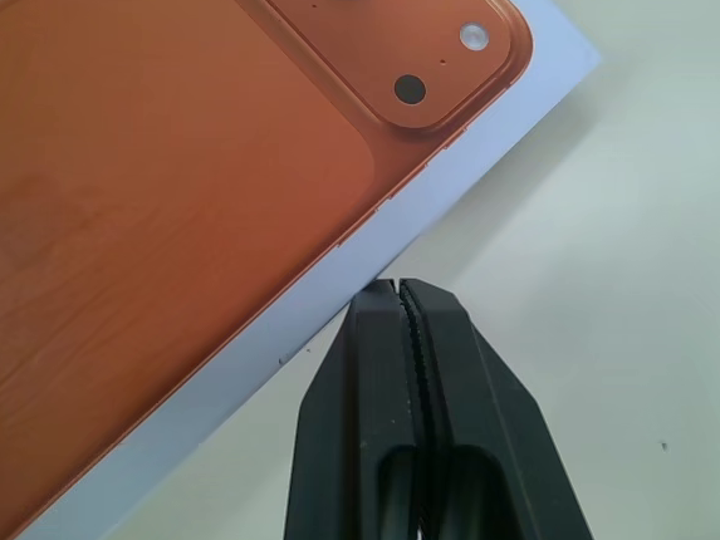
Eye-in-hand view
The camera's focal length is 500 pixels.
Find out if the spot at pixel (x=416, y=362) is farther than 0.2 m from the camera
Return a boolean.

false

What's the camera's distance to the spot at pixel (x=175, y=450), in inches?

3.5

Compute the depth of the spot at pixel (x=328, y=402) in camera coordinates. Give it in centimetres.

6.7

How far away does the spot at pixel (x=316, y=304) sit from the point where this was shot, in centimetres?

9.5

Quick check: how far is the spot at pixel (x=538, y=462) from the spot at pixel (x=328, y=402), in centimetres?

2.7

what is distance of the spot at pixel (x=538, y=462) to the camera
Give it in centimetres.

6.0

